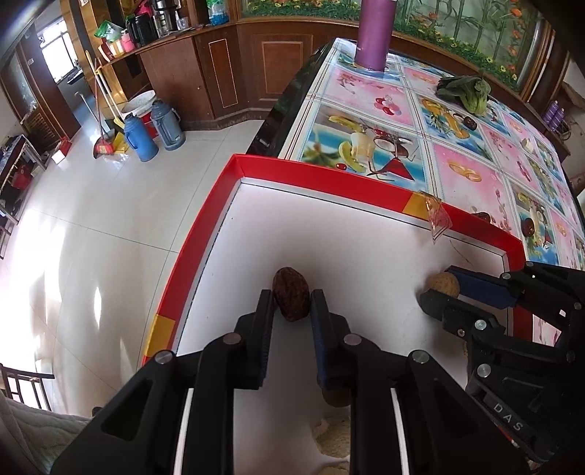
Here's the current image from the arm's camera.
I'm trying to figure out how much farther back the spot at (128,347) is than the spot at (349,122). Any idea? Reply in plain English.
The distance from the camera to the spot at (128,347) minus the distance to the spot at (349,122) comes out to 0.540 m.
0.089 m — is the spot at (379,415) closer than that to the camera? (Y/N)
Y.
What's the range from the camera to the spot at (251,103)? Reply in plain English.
The spot at (251,103) appears at a camera distance of 1.285 m.
